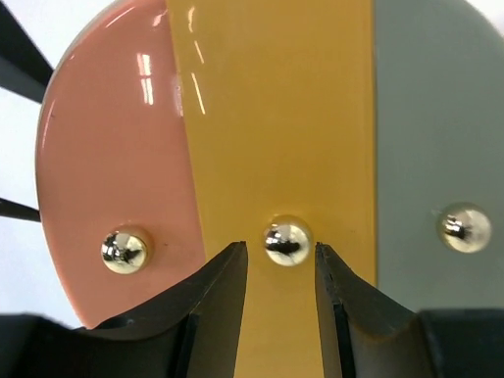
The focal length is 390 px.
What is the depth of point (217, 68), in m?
0.158
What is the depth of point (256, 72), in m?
0.158
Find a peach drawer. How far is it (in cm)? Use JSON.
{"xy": [115, 145], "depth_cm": 16.8}
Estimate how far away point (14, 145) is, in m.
0.492
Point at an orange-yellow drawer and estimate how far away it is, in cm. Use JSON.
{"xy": [272, 106], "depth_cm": 16.2}
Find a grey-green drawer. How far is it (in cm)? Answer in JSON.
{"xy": [453, 125], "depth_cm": 16.3}
